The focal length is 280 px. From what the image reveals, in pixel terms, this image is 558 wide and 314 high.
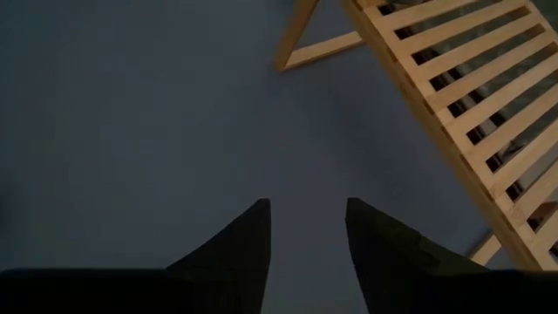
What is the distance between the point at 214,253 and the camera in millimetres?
63

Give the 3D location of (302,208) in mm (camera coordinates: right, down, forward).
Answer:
(25, 61, 350)

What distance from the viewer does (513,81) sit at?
0.27 meters

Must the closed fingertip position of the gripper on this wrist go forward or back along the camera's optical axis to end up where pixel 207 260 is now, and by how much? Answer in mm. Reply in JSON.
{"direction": "back", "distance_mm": 49}

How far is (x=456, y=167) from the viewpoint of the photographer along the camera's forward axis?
0.774 ft

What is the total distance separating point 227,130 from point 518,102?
306mm

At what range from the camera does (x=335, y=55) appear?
445 millimetres

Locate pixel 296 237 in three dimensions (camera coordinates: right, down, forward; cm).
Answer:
(1.7, 9.3, 33.6)

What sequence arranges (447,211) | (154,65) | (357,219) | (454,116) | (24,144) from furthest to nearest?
1. (447,211)
2. (154,65)
3. (24,144)
4. (454,116)
5. (357,219)

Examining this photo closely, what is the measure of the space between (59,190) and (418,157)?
45.6 centimetres

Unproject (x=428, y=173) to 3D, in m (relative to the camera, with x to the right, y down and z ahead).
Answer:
(0.221, 0.022, 0.427)

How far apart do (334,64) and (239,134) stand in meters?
0.20

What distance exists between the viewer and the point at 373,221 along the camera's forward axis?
3.20 inches

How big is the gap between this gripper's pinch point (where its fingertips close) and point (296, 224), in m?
0.24

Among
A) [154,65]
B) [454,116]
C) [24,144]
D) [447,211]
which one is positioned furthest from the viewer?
[447,211]

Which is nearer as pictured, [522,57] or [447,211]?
[522,57]

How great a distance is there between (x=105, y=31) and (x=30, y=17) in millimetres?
76

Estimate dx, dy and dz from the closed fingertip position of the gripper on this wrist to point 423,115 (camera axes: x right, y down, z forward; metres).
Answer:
(0.109, -0.055, 0.131)

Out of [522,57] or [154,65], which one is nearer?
[522,57]

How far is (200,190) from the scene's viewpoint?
1.051ft

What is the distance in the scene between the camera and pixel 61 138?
295mm

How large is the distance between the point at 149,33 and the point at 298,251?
330mm

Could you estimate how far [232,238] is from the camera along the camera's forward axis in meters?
0.07

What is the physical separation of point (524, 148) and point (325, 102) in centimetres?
23.4

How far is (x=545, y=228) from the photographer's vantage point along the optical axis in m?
0.22

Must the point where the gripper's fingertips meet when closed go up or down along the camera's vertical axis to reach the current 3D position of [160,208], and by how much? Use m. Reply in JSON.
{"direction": "down", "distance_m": 0.035}

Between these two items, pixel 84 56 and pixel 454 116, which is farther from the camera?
pixel 84 56
